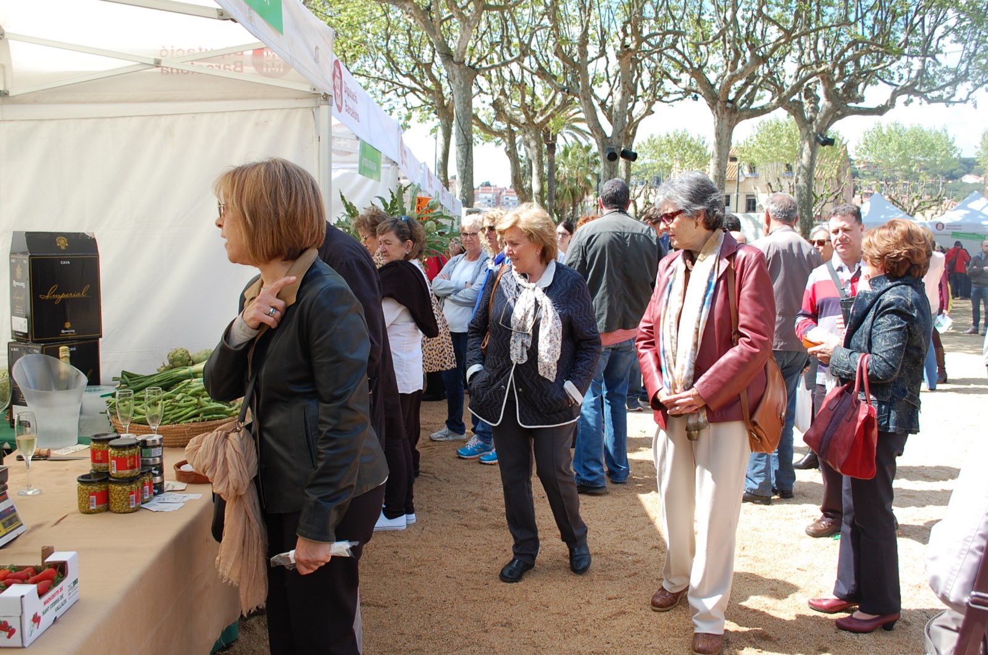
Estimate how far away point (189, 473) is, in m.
2.812
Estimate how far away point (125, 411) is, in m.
2.779
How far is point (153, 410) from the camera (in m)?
2.811
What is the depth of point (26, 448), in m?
2.521
